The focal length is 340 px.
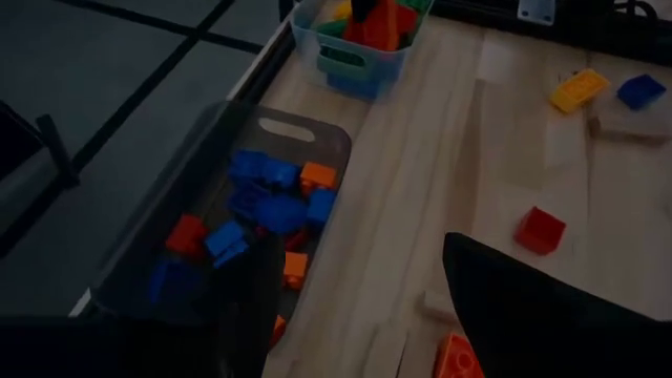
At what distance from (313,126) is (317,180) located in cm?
5.0

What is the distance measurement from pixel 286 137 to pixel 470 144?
0.213 meters

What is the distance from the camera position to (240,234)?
0.292 m

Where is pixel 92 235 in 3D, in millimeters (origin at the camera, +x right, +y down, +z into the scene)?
(-875, 156, 1201)

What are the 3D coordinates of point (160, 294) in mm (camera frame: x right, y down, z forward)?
(-141, 81, 268)

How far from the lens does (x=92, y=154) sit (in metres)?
1.379

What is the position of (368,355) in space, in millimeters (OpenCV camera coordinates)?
(25, 135, 279)

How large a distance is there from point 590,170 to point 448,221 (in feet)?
0.592

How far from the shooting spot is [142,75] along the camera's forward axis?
1621 mm

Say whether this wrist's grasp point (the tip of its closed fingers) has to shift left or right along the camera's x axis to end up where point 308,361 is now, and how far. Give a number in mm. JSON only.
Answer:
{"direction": "left", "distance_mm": 35}

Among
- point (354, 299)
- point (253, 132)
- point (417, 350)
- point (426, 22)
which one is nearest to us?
point (417, 350)

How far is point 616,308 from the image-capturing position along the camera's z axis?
0.062 meters

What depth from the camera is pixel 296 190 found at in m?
0.330

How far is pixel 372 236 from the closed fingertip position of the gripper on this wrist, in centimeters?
22.6

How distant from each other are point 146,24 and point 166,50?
0.276 meters

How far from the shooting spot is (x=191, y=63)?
1.667 metres

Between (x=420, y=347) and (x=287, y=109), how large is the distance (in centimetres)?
29.7

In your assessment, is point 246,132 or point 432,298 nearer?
point 432,298

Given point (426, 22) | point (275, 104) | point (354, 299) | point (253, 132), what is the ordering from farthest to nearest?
point (426, 22)
point (275, 104)
point (253, 132)
point (354, 299)

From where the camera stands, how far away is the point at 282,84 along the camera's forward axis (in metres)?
0.438

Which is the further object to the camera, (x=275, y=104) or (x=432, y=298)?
(x=275, y=104)

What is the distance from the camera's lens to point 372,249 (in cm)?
32.6

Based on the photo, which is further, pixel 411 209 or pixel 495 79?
pixel 495 79

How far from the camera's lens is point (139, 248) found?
0.268 metres

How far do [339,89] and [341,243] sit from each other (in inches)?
7.94

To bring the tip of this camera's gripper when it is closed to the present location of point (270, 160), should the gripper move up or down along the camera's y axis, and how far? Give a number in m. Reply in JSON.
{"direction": "up", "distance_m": 0.051}

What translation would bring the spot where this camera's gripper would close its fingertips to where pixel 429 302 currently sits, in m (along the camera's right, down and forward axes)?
(0.066, 0.073, 0.172)
